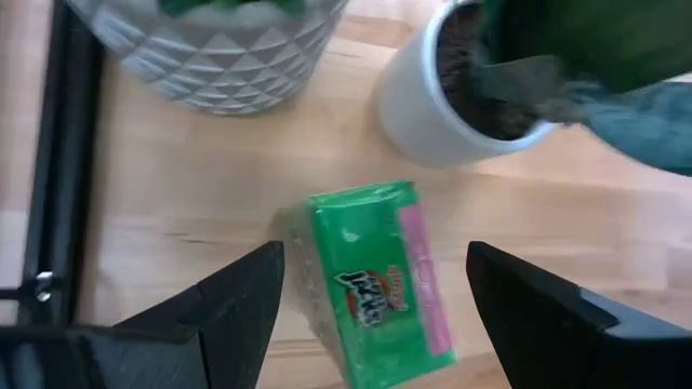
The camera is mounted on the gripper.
Question: Tell me whether the jaws would still fall short of the white pot seen at (454, 103) once pushed 5 centimeters along their axis.
Answer: Yes

Question: How long is a straight line from the fingertips to the green box seen at (377, 286), in cm? A rough figure will do.
Answer: 2

Question: does the tool need to go right to center on the white pot seen at (454, 103)
Answer: Yes

